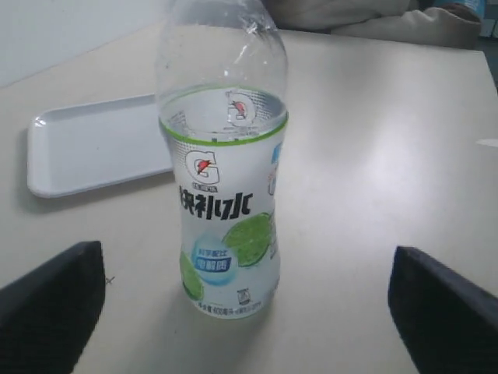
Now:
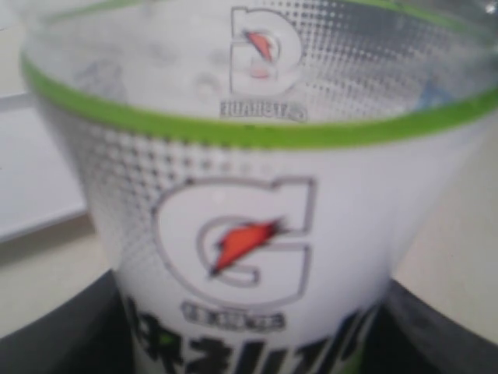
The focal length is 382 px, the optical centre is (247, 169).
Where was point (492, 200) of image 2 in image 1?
[406, 190]
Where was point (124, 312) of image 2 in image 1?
on the gripper
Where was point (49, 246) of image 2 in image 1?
[126, 194]
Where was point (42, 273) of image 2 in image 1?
[122, 206]
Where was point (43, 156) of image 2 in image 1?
[123, 143]
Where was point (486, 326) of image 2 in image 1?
[359, 254]
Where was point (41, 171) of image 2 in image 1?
[122, 152]
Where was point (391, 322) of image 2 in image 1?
on the gripper
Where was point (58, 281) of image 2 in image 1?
[130, 211]
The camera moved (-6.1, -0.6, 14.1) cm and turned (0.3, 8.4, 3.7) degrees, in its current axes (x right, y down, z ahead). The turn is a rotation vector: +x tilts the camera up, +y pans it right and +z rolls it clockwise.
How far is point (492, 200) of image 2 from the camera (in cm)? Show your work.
Match in image 1: (406, 190)
Lens distortion: small
Without the rotation = (406, 190) rotated by (-0.3, -8.4, -3.7) degrees = (345, 183)
Disparity in x = 345 - 492 = -147 px
Pixels from centre = 345 - 247 = 98 px
Depth = (focal length * move right - pixels from centre * move ahead) / disparity = (382 * (-6.1) - 98 * 14.1) / (-147) = (-2330.2 - 1381.8) / (-147) = -3712 / (-147) = 25.3 cm
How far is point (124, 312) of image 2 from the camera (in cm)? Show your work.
Match in image 1: it moves with the camera, so can't triangulate
Estimated depth ~ 8.7 cm
